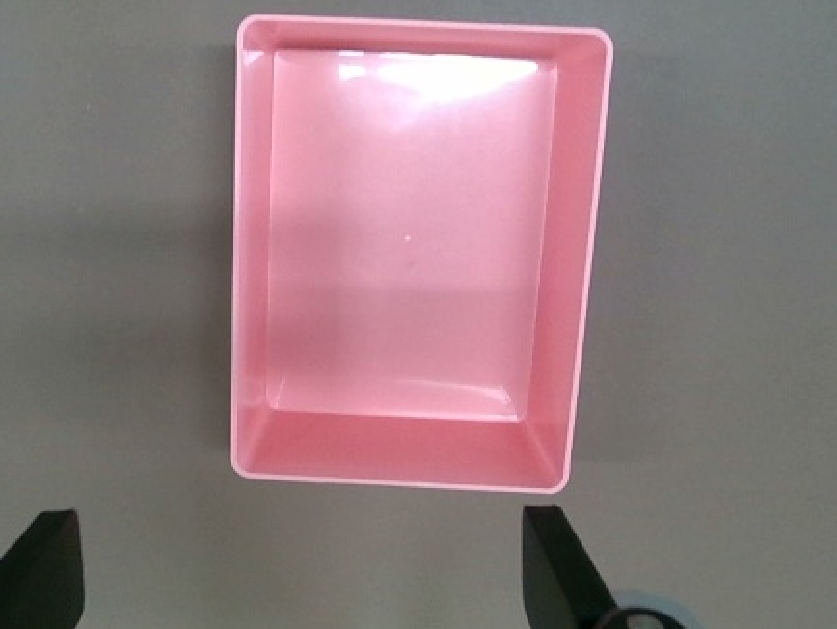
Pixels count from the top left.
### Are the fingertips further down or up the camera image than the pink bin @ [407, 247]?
down

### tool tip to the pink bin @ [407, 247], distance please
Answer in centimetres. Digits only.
44.6

